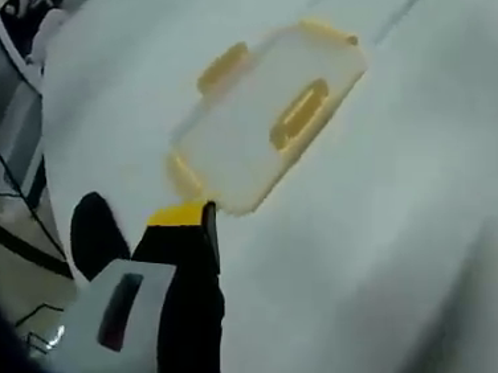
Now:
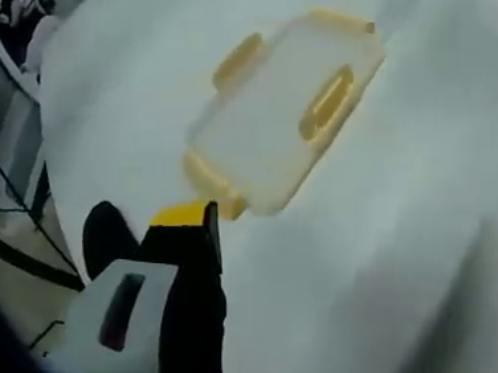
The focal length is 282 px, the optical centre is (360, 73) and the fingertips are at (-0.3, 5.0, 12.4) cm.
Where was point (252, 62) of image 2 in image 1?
[236, 71]
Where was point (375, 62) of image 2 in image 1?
[355, 75]
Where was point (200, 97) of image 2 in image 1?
[187, 100]
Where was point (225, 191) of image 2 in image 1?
[199, 192]
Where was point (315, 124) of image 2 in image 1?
[286, 135]
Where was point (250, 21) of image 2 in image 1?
[244, 29]
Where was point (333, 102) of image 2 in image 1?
[305, 114]
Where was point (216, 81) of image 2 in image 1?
[201, 86]
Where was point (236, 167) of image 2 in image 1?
[214, 170]
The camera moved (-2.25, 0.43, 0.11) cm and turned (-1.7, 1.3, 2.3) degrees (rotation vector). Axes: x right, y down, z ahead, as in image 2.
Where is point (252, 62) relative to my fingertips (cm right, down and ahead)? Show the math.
Match in image 1: (236, 71)
Lens distortion: too large to triangulate
Estimated depth ≈ 24.2 cm
Right of the camera ≈ -9.8 cm
Down from the camera ≈ -1.0 cm
From the fingertips = (right, down, depth) − fingertips = (-9.8, -1.0, 24.2) − (-0.3, 5.0, 12.4) = (-9.5, -6.0, 11.8) cm
Between the fingers? no
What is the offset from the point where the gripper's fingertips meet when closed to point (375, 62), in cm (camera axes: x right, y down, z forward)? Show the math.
Match in image 1: (355, 75)
Lens distortion: small
With the camera's turn undone = (355, 75) rotated by (1.7, -1.3, -2.3) degrees = (349, 67)
Disparity in x = 349 − 375 = -26 px
Pixels from centre = 349 − 360 = -11 px
Depth = (focal length × move right − pixels from centre × move ahead) / disparity = (282 × (-2.25) − (-11) × 0.11) / (-26) = (-634.5 − (-1.21)) / (-26) = -633.29 / (-26) = 24.4 cm
Right of the camera = (x − centre x) × depth / focal length = (375 − 360) × 24.4 / 282 = 1.3 cm
Down from the camera = (y − centre y) × depth / focal length = (62 − 73) × 24.4 / 282 = -1.0 cm
From the fingertips = (right, down, depth) − fingertips = (1.3, -1.0, 24.4) − (-0.3, 5.0, 12.4) = (1.6, -6.0, 12.0) cm
Between the fingers? no
